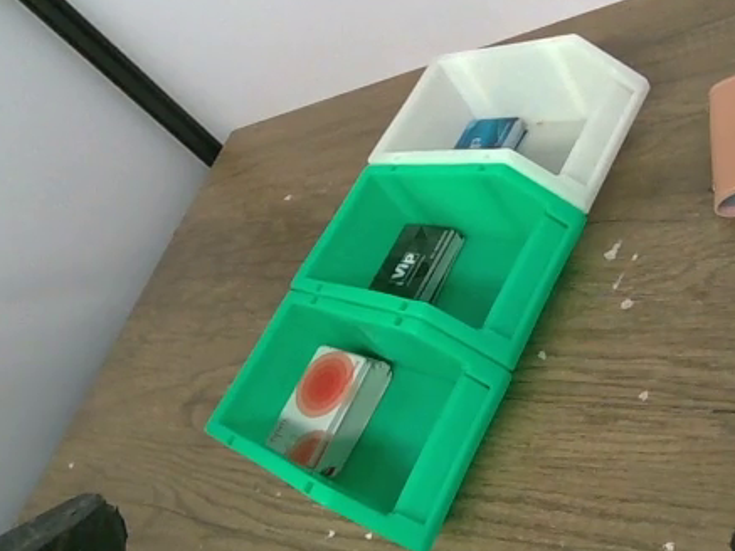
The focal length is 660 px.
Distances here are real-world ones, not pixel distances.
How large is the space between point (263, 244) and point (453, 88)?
27.9 cm

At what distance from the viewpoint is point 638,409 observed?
0.363 m

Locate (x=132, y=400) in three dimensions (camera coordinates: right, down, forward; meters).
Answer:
(-0.249, 0.134, 0.712)

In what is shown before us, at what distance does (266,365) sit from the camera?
48.6cm

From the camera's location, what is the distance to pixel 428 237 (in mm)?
530

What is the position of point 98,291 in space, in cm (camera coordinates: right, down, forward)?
(-34.7, 2.2, 87.7)

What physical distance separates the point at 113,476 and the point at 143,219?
1.303ft

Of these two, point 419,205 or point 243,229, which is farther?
point 243,229

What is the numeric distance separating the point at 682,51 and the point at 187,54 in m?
0.614

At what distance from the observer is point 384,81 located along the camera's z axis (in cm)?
78.0

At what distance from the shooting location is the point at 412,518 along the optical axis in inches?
14.47

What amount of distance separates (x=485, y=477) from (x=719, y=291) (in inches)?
7.10

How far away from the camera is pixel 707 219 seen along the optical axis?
405 mm

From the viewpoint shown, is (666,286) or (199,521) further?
(199,521)

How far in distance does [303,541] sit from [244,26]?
596mm

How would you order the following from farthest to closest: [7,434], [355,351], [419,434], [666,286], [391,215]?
[7,434]
[391,215]
[355,351]
[419,434]
[666,286]

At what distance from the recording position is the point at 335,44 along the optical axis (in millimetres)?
771

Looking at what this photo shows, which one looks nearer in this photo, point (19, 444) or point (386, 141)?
point (386, 141)

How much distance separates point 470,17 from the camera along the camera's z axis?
0.675 metres

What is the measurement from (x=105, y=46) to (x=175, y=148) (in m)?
0.161

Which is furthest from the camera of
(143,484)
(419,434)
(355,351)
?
(143,484)

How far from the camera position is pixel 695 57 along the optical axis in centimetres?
49.3

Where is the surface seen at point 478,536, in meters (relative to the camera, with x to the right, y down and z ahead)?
(0.066, 0.155, 0.379)
